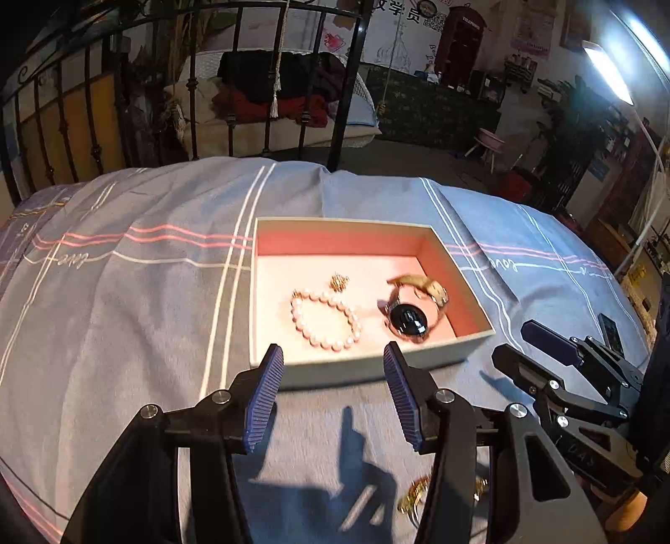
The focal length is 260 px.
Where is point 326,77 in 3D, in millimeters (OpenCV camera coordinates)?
(-44, -1183, 1145)

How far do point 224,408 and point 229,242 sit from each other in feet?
0.77

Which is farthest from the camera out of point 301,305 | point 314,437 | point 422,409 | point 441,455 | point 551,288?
point 551,288

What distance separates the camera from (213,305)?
0.22 metres

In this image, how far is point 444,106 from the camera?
2.02m

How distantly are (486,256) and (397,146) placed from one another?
2.24 metres

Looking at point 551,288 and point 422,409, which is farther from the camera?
point 551,288

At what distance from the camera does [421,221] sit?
0.37 metres

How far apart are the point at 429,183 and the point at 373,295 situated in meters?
0.32

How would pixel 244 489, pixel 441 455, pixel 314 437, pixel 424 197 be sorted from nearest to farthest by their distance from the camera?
pixel 441 455, pixel 244 489, pixel 314 437, pixel 424 197

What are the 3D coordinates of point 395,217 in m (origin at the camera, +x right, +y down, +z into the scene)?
(0.090, -0.095, 0.365)

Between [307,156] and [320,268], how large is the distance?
1361mm

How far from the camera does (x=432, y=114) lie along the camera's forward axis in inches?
81.38

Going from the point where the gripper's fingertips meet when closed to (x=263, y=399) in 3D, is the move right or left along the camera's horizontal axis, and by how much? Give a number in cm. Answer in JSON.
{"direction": "left", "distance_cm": 2.6}

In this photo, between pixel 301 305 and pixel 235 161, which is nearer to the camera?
pixel 301 305

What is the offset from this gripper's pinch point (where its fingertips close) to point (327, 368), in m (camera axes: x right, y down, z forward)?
(-0.004, 0.021, 0.031)

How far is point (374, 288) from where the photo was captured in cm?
27.0

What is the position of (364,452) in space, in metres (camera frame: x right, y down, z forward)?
(0.021, 0.122, 0.154)

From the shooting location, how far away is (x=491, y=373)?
209 millimetres

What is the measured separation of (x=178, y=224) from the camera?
25.9 centimetres

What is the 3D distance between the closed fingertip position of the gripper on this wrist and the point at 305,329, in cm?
9.3

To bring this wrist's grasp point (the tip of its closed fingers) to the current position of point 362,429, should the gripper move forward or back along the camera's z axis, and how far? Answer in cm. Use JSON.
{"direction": "forward", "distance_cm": 3.6}

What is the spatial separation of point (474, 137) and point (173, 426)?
3.18 meters

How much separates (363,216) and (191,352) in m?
0.28

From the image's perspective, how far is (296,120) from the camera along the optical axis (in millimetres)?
1105

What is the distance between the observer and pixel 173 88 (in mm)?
764

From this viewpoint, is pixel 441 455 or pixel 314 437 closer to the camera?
pixel 441 455
